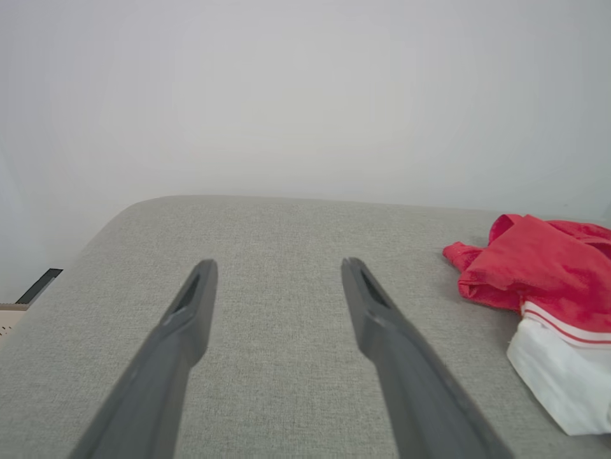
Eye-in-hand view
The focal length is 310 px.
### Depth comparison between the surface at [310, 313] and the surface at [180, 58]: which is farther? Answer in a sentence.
I think the surface at [180, 58].

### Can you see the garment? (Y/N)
Y

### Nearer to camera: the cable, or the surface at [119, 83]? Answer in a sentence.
I don't see the cable anywhere in the frame.

